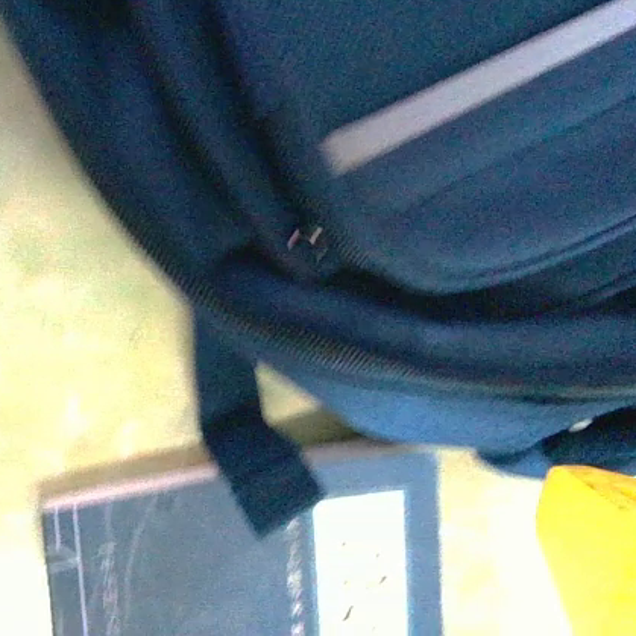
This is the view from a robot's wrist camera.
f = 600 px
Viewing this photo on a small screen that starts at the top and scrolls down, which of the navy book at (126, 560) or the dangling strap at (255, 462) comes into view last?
the navy book
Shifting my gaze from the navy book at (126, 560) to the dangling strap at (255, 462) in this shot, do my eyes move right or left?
right
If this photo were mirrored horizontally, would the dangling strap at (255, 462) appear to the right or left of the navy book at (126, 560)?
left
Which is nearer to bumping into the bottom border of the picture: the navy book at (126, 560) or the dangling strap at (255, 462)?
the navy book
